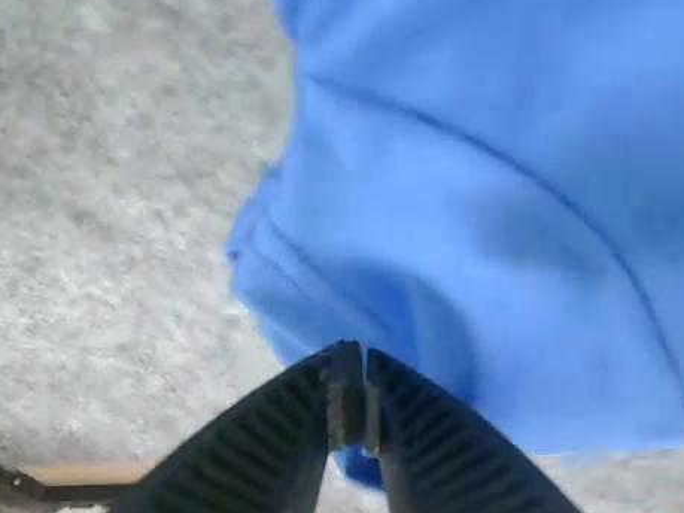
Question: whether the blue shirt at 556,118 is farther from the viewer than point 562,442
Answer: No

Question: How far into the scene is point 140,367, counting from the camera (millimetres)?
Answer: Estimated at 213 mm.

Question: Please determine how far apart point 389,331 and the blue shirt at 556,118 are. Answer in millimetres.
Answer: Somewhere around 61 mm.

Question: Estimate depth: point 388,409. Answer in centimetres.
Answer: Looks like 11 cm.

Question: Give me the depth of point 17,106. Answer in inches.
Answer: 6 in or so.

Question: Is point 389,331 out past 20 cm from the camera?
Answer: No

